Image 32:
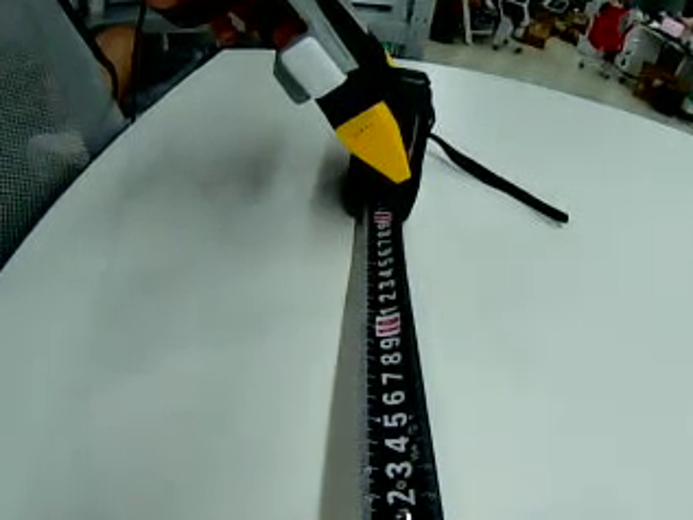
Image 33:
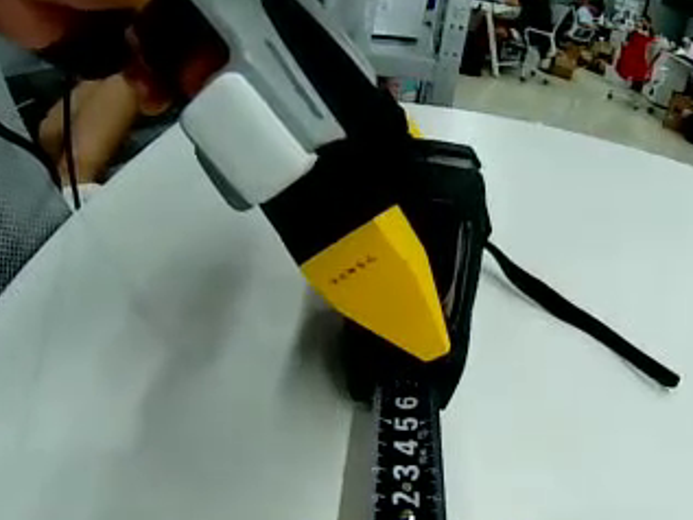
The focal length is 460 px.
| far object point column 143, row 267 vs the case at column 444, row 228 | Point column 143, row 267 |
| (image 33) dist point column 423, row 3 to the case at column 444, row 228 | 1.045 meters |
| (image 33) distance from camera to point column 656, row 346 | 0.210 meters |
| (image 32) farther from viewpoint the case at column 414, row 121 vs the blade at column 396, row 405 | The case |
